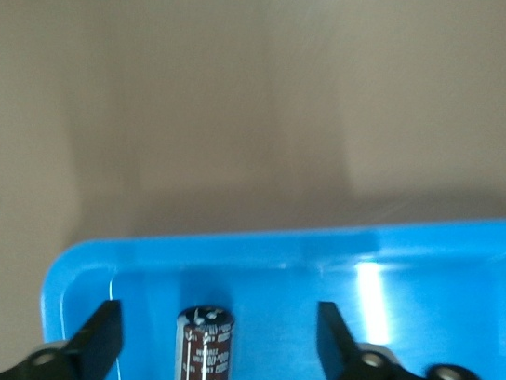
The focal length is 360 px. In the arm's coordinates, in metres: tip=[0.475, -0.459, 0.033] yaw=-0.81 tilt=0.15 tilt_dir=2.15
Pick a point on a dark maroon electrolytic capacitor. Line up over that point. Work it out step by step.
Dark maroon electrolytic capacitor: at (205, 356)
Where the gripper would land: (232, 297)
Gap right in the picture ≈ -0.011 m
Gap up in the picture ≈ -0.025 m
Picture right, in the arm's axes = (cos(yaw), sin(yaw)) = (cos(-0.81), sin(-0.81)) = (0.689, -0.724)
Picture up, in the arm's axes = (-sin(yaw), cos(yaw)) = (0.724, 0.689)
Move = gap right × picture right + gap up × picture up = -0.011 × (0.689, -0.724) + (-0.025) × (0.724, 0.689) = (-0.026, -0.009) m
Target = tip + move = (0.475, -0.459) + (-0.026, -0.009) = (0.449, -0.468) m
Length of the move = √((-0.026)² + (-0.009)²) = 0.028 m
Lined up to begin with (within 0.02 m)? 0.028 ≥ 0.02, so no
